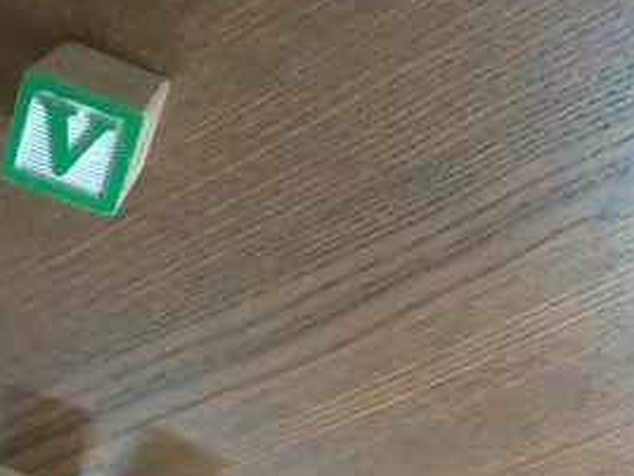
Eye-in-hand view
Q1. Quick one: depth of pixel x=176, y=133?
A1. 0.211 m.

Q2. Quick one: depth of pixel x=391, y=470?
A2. 0.266 m.

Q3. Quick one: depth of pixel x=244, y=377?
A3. 0.250 m.

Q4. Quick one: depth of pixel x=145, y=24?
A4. 0.197 m.

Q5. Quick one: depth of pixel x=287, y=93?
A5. 0.205 m.

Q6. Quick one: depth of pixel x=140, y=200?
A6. 0.221 m.

